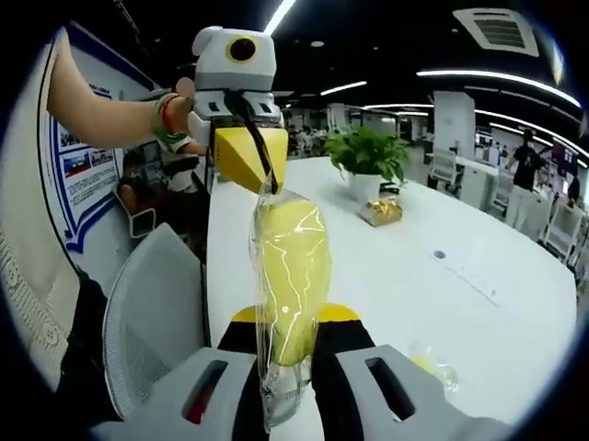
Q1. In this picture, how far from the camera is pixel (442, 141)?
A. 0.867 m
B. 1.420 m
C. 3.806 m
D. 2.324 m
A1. C

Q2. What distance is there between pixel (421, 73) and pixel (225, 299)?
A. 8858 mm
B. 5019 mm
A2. B

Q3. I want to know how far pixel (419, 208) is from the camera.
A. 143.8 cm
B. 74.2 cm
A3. B

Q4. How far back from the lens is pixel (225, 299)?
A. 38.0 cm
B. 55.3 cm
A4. A

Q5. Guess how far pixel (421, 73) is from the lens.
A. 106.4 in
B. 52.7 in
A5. A

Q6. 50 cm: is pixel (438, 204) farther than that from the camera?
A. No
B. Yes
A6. B

